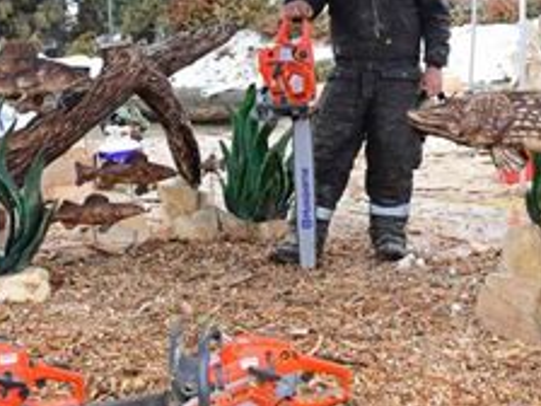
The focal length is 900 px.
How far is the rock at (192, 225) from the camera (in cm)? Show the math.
Edges: (170, 224), (220, 224)
Actual size ≈ 25.0 cm
Size in the image = 220 − 170 = 50 px
Depth = focal length × actual size ÷ size in the image = 900 × 25.0 ÷ 50 = 450.0 cm
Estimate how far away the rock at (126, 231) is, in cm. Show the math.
Edges: (93, 247), (153, 223)
Actual size ≈ 31.3 cm
Size in the image = √((153 − 93)² + (247 − 223)²) = 65 px
Depth = focal length × actual size ÷ size in the image = 900 × 31.3 ÷ 65 = 433.4 cm
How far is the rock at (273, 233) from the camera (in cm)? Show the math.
Edges: (255, 231), (289, 231)
Actual size ≈ 16.6 cm
Size in the image = 289 − 255 = 34 px
Depth = focal length × actual size ÷ size in the image = 900 × 16.6 ÷ 34 = 439.4 cm
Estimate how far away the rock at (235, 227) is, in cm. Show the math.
Edges: (219, 225), (255, 225)
Actual size ≈ 17.4 cm
Size in the image = 255 − 219 = 36 px
Depth = focal length × actual size ÷ size in the image = 900 × 17.4 ÷ 36 = 435.0 cm
